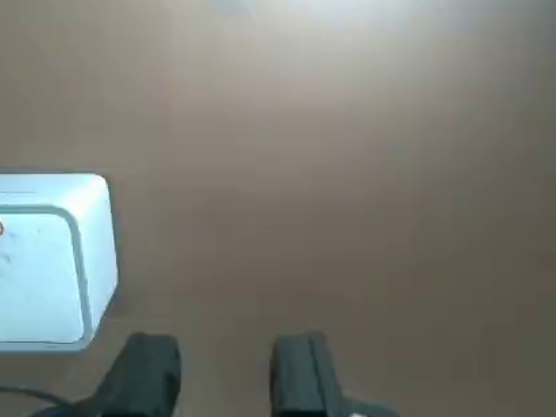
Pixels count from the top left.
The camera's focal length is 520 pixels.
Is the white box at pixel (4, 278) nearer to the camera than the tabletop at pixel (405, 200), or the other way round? the white box
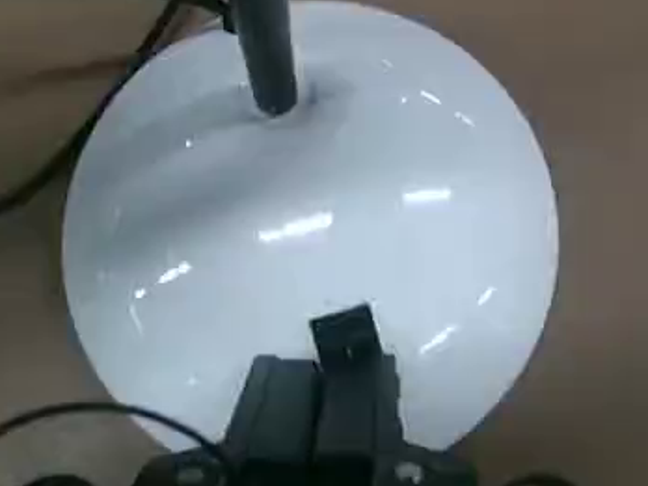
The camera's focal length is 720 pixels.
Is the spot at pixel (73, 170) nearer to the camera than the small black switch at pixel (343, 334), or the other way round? the small black switch at pixel (343, 334)
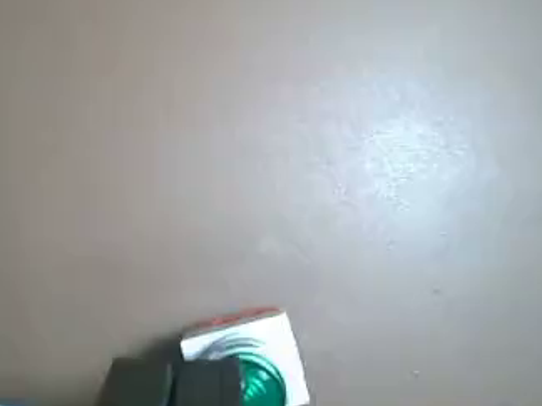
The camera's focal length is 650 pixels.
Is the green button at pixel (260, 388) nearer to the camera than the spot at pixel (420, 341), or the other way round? the green button at pixel (260, 388)
